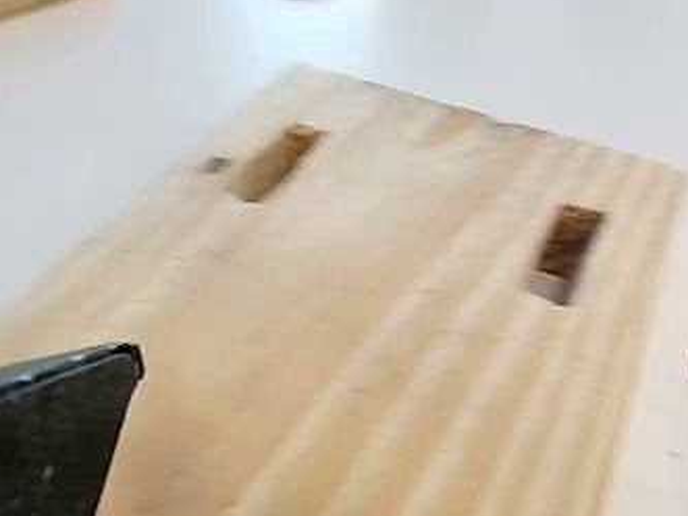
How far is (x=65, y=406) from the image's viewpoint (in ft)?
0.269

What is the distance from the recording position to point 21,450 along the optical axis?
0.073 meters

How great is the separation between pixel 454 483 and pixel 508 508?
0.040 feet

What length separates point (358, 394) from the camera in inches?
5.60

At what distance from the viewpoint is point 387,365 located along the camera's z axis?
148 millimetres

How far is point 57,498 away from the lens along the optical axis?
0.256 feet

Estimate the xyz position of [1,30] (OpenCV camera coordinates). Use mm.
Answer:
(-146, -96, 303)

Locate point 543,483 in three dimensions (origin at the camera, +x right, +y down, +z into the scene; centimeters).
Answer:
(4.3, 4.8, 12.8)

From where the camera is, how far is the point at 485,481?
128 millimetres

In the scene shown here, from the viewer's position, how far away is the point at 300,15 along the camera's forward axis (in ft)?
1.026

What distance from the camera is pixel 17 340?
0.532 ft

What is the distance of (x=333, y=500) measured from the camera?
0.405 feet

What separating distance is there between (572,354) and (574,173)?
0.079 metres

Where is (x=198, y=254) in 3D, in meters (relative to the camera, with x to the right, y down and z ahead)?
(-0.039, 0.000, 0.176)
